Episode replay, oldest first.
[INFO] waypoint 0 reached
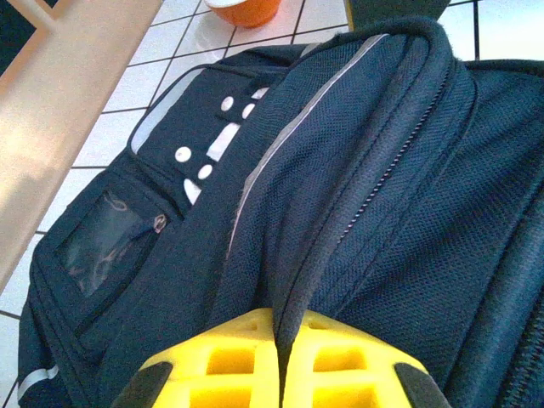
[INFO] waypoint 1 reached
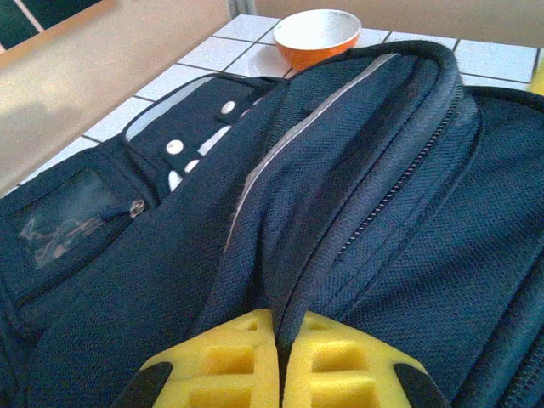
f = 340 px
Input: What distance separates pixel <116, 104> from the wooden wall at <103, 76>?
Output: 44 mm
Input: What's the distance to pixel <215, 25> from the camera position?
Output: 659 mm
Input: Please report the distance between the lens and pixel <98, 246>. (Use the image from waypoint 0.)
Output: 299 mm
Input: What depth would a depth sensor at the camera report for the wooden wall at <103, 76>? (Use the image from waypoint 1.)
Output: 497 mm
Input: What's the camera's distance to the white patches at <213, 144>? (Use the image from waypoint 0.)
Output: 286 mm
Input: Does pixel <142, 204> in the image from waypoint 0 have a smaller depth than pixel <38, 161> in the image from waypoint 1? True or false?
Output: true
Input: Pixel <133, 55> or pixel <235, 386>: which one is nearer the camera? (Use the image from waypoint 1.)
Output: pixel <235, 386>
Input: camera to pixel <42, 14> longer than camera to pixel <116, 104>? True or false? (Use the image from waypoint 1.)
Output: false
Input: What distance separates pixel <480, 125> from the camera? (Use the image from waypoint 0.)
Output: 113 mm
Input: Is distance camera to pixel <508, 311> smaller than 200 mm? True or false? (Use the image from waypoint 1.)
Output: true
